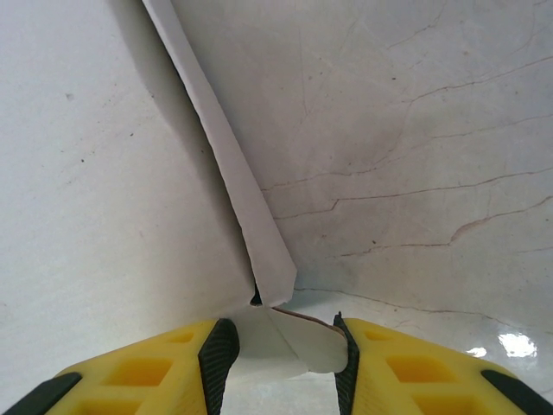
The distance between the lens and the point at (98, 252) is 13 cm.
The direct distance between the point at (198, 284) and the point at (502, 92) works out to 11 cm.
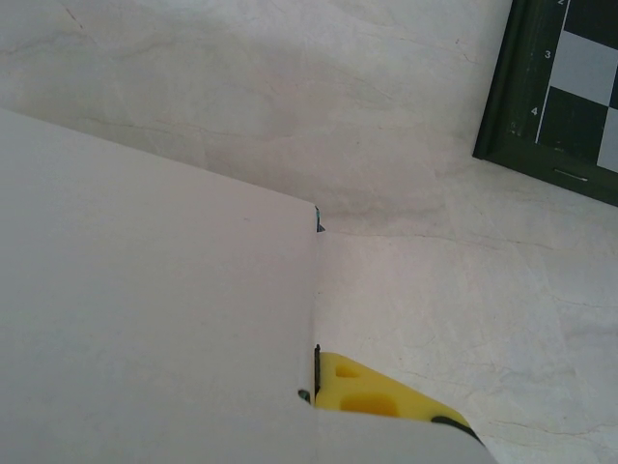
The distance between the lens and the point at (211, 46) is 26 cm.
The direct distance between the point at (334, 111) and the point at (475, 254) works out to 14 cm.
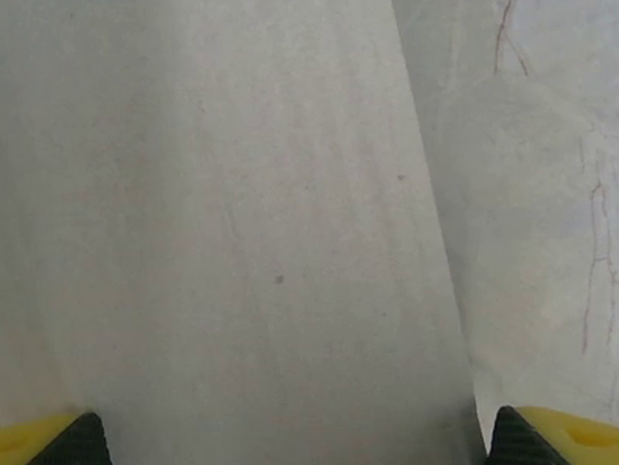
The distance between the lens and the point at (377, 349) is 11 cm.
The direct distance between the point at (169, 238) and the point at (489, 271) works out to 6 cm.
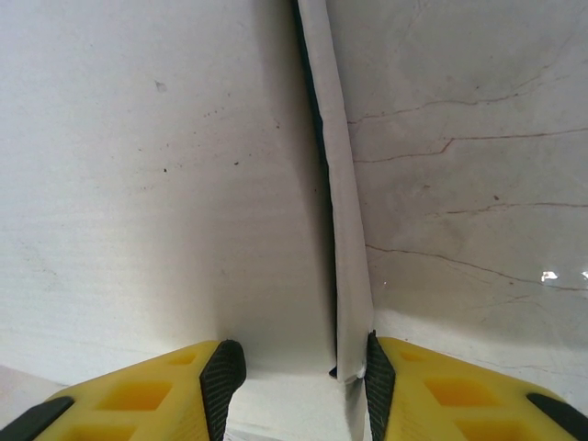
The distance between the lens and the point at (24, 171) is 12 cm.
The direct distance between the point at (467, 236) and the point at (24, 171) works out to 14 cm.
